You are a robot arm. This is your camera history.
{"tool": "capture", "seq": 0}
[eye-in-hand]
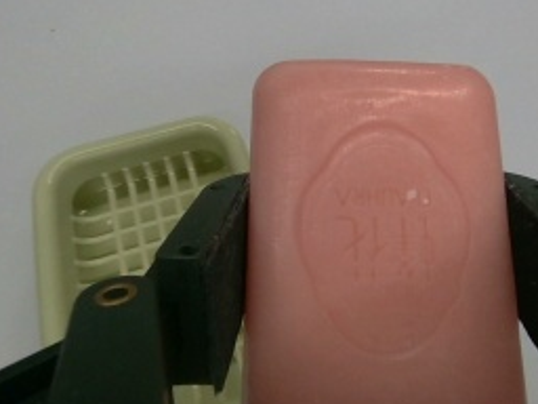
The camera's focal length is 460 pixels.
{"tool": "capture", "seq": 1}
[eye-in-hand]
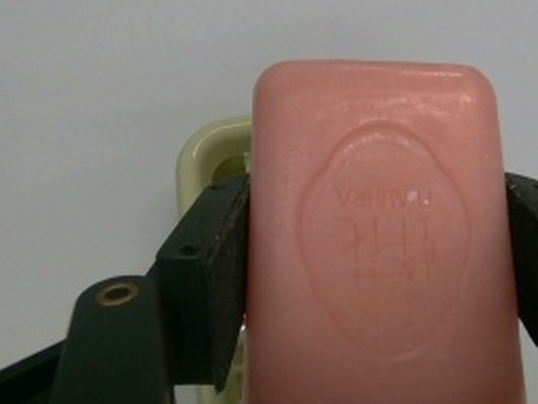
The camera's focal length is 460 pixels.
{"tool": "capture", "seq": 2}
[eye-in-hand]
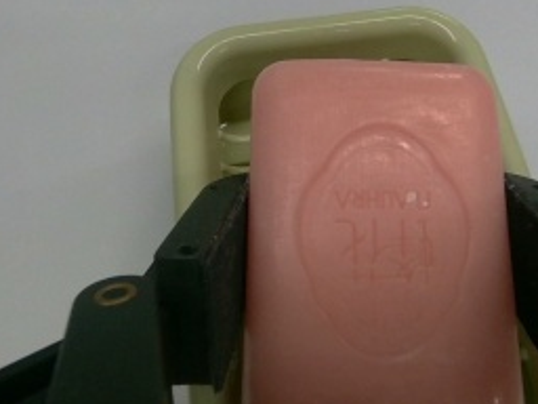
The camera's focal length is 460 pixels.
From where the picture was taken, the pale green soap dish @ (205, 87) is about 122 millimetres away.
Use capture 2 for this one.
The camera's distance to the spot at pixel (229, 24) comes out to 164 millimetres.
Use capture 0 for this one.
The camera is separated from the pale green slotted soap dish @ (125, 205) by 205 millimetres.
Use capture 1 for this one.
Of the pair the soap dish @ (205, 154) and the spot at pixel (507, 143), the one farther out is the spot at pixel (507, 143).
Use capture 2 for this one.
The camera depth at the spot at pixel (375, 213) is 80 millimetres.
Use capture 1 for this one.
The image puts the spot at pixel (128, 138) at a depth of 207 millimetres.
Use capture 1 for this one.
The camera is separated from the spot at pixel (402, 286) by 78 millimetres.
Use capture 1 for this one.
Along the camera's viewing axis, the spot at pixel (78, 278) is 184 millimetres out.
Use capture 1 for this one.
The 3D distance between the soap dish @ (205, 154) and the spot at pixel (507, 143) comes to 133 millimetres.
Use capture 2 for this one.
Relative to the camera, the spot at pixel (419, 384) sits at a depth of 75 millimetres.
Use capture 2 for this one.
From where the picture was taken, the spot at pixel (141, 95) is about 158 millimetres away.
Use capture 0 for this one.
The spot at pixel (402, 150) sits 82 millimetres from the camera.
